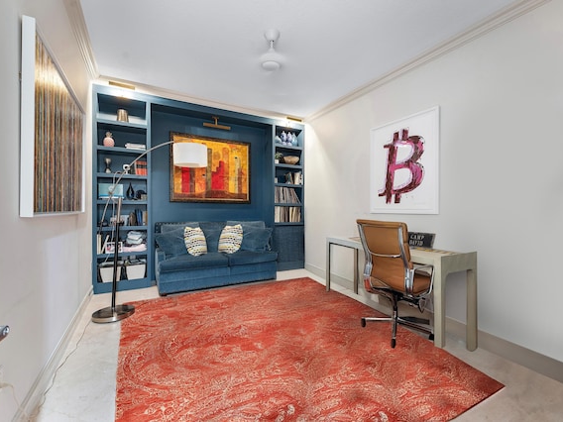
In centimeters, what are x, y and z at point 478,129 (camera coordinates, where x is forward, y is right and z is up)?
(231, 171, 71)

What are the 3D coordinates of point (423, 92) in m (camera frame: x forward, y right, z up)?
(2.75, 1.48, 1.23)

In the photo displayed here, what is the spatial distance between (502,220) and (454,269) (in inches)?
22.0

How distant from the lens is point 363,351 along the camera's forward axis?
6.74 ft

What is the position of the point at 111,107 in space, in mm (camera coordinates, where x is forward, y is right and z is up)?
(3569, -2384, 1449)

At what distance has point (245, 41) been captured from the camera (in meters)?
2.52

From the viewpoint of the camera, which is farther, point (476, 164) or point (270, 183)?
point (270, 183)

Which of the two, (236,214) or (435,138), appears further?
(236,214)

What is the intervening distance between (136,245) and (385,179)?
3363 mm

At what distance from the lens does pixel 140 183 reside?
3.68m

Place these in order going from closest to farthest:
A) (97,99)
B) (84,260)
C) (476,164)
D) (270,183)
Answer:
1. (476,164)
2. (84,260)
3. (97,99)
4. (270,183)

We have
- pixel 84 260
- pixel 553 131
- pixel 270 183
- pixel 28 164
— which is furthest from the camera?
pixel 270 183

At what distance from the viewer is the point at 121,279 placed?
3.35m

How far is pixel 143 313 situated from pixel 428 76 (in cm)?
383

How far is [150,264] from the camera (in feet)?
11.5

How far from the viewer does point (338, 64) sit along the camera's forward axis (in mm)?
2947

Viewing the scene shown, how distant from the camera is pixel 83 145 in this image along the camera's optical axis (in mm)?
2601

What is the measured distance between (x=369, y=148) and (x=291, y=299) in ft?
7.03

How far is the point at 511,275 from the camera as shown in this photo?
6.90 ft

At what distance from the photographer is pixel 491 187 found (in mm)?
2229

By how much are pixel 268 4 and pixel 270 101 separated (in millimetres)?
1901

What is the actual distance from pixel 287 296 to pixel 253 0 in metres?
2.98

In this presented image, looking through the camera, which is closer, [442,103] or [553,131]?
[553,131]
